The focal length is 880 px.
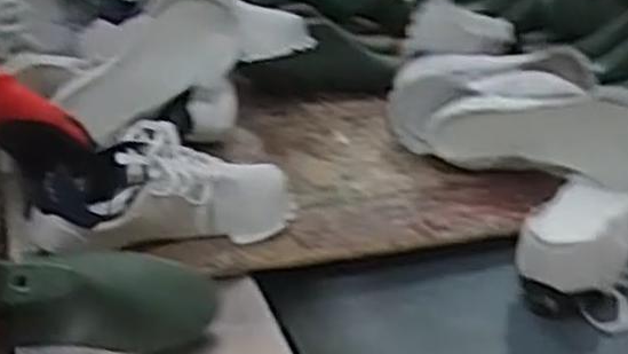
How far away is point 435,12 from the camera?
1353 millimetres

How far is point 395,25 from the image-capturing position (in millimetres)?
1620

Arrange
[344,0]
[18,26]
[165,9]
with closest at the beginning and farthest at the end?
[165,9]
[18,26]
[344,0]

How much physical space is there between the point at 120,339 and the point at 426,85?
54.5 cm

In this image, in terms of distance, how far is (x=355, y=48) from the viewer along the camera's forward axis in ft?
4.782

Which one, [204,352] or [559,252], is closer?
[204,352]

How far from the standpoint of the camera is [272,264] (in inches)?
37.18

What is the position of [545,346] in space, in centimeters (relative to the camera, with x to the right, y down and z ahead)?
(23.3, 17.1, 89.3)

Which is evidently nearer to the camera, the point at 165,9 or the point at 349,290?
the point at 349,290

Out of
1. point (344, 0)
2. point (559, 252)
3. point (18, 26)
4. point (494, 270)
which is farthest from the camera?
point (344, 0)

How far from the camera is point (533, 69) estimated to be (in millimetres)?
1257

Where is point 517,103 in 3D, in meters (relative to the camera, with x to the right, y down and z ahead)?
(0.258, -0.093, 1.130)

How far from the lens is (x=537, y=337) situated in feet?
2.969

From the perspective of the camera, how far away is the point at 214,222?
0.943 meters

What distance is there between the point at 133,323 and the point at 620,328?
49.6 centimetres

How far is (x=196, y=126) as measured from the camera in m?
1.128

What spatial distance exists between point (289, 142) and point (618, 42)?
59.2cm

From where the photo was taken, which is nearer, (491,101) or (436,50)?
(491,101)

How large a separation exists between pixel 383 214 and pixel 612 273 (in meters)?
0.264

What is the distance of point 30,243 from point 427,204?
1.516ft

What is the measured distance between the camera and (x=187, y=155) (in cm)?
94.9

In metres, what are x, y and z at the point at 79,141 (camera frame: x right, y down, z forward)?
(-0.240, -0.036, 0.897)

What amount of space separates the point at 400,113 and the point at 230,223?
34.1 centimetres
